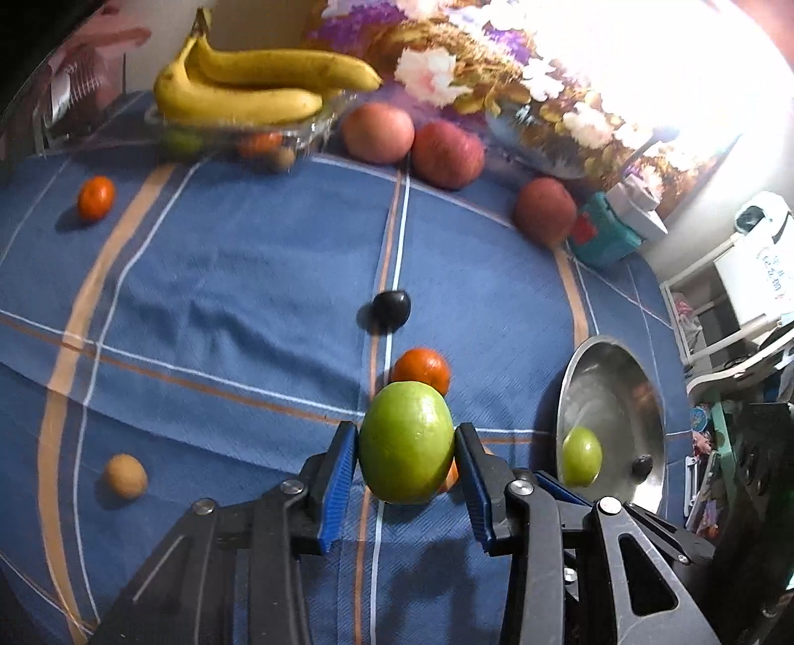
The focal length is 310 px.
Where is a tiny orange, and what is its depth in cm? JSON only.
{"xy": [426, 366], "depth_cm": 17.6}
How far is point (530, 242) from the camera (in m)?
0.310
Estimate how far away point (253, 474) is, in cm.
14.4
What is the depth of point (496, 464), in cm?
9.0
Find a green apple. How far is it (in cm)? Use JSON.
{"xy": [406, 437], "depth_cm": 10.6}
